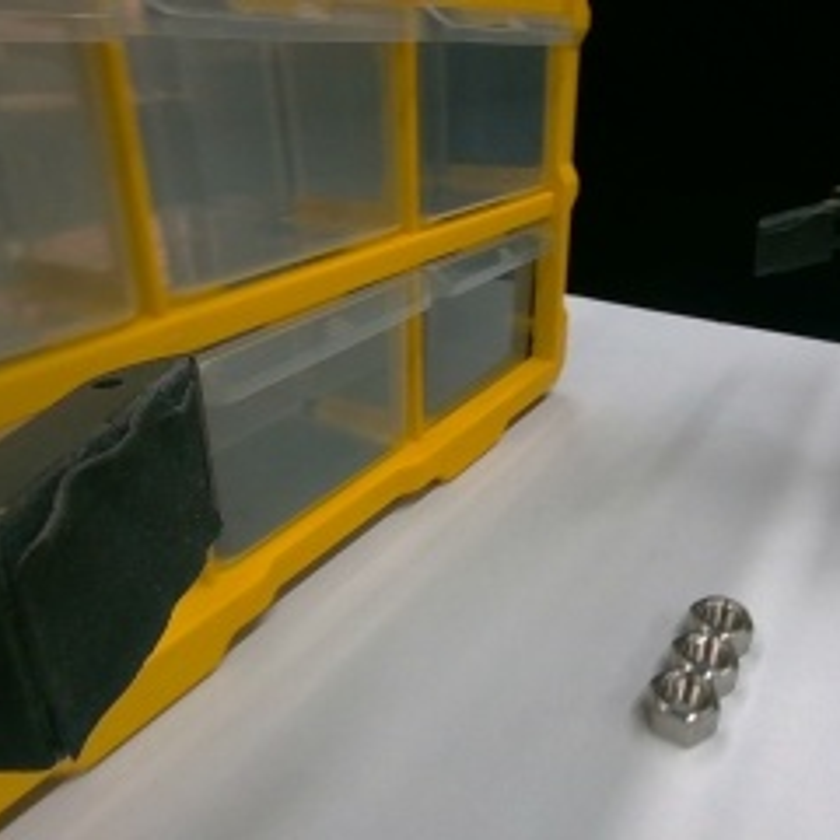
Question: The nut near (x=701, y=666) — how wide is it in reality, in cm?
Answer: 2.4 centimeters

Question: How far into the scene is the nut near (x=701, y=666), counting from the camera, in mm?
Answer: 255 millimeters

